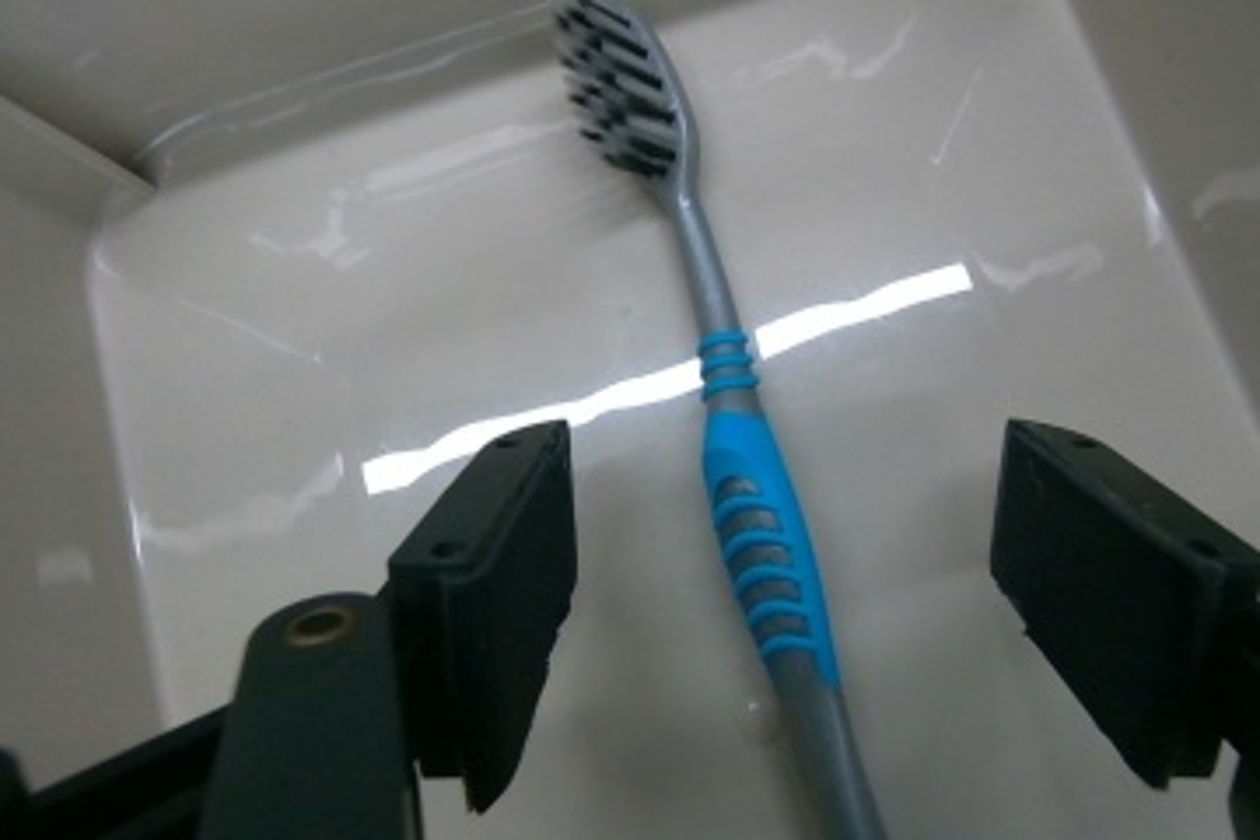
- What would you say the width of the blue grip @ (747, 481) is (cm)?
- 1.2 cm
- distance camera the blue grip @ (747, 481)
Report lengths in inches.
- 4.0 in
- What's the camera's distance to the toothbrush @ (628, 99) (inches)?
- 4.8 in
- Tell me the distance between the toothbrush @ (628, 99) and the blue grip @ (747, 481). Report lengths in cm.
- 6.6 cm
